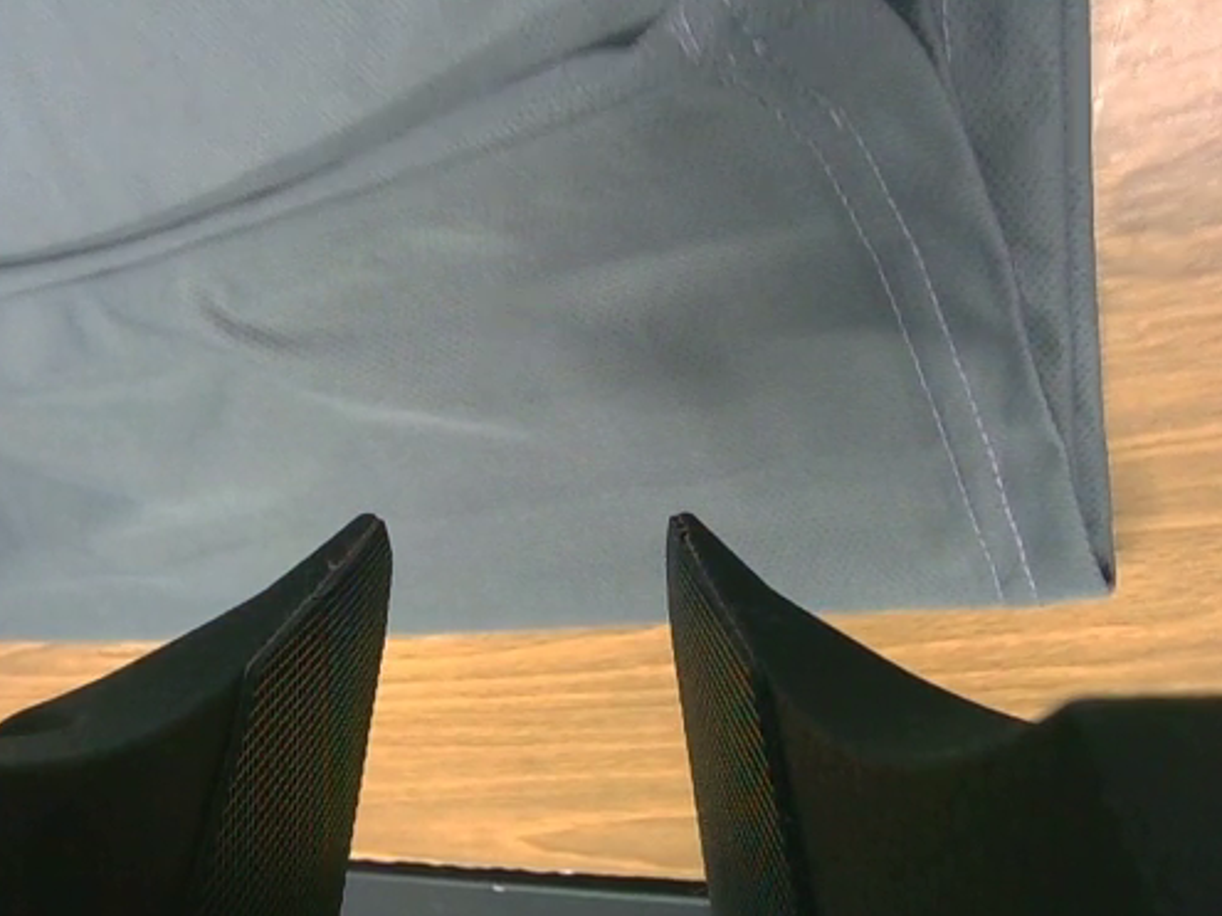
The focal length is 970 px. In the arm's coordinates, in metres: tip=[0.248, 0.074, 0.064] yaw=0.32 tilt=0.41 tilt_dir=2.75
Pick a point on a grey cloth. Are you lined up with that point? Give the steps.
Grey cloth: at (524, 186)
Spot straight below the gripper: (612, 362)
Gap right in the picture ≈ -0.017 m
Gap up in the picture ≈ 0.035 m
Picture right, in the arm's axes = (cos(yaw), sin(yaw)) = (cos(0.32), sin(0.32)) = (0.949, 0.315)
Picture up, in the arm's axes = (-sin(yaw), cos(yaw)) = (-0.315, 0.949)
Move = gap right * picture right + gap up * picture up = -0.017 * (0.949, 0.315) + 0.035 * (-0.315, 0.949) = (-0.027, 0.028) m
Target = tip + move = (0.248, 0.074) + (-0.027, 0.028) = (0.221, 0.102) m
Length of the move = sqrt((-0.027)^2 + 0.028^2) = 0.039 m
Lined up (within 0.02 m)? 0.039 >= 0.02, so no
